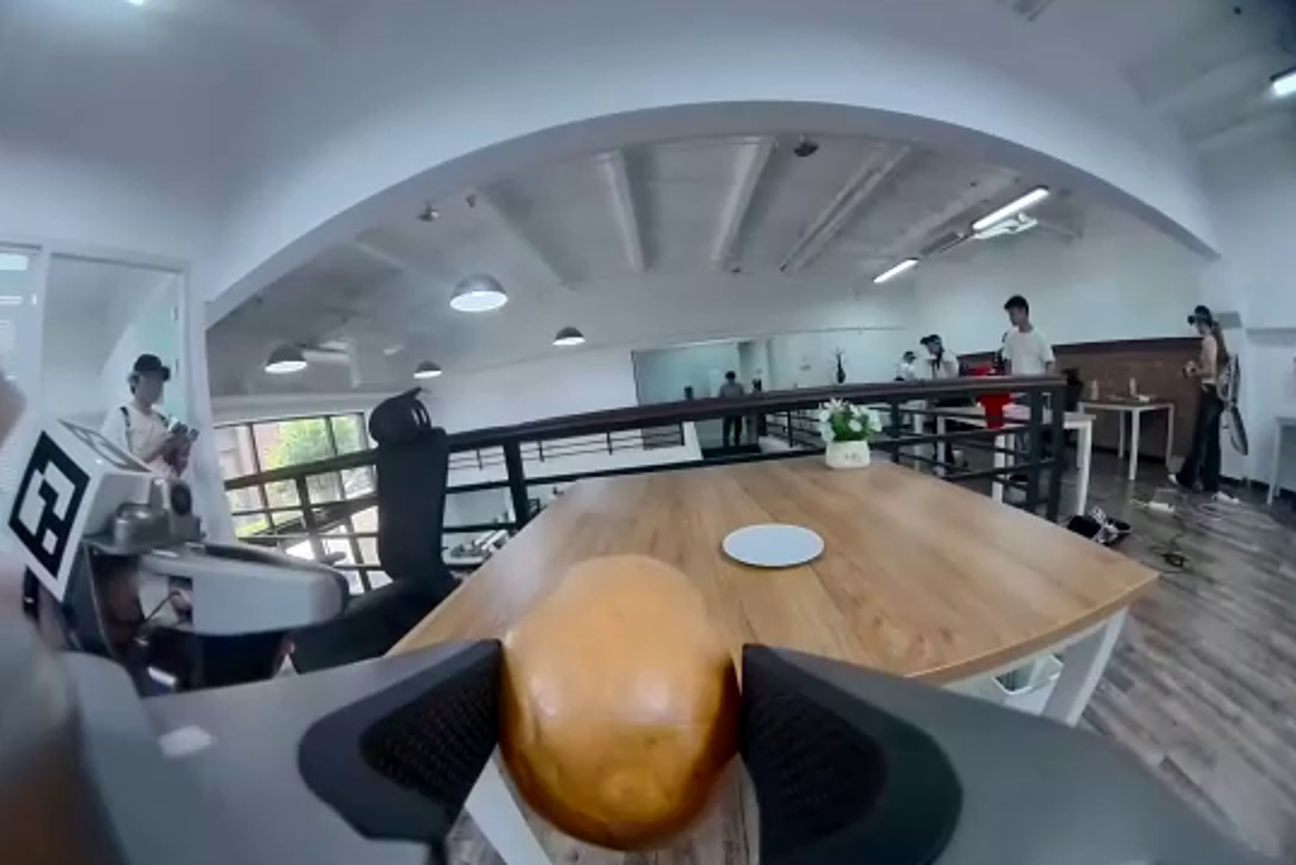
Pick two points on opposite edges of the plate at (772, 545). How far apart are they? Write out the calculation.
Real size ≈ 16.1 cm
Opposite edges: (721, 546), (825, 546)
Size in the image = 825 - 721 = 104 px
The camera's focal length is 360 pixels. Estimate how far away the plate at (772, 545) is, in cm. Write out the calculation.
Depth = focal length × real size / size in the image = 360 × 16.1 / 104 = 55.7 cm
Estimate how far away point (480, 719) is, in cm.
7.3
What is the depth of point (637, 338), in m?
6.398
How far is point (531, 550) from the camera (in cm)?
66.8
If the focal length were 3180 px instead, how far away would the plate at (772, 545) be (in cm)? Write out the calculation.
Depth = focal length × real size / size in the image = 3180 × 16.1 / 104 = 492.3 cm
